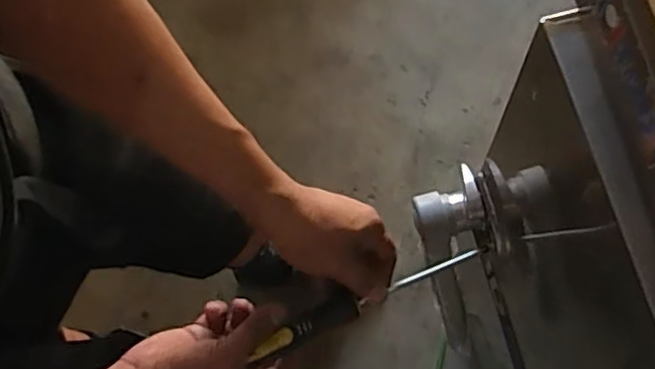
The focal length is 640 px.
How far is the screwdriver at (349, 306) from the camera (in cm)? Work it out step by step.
Edge pixels: (249, 365), (475, 248)
Physical size across the line of sight ≈ 21.3 cm
Size in pixels = √((475 - 249)² + (365 - 248)²) = 254 px
Distance from the camera = focal length · physical size / size in pixels = 640 · 21.3 / 254 = 53.7 cm
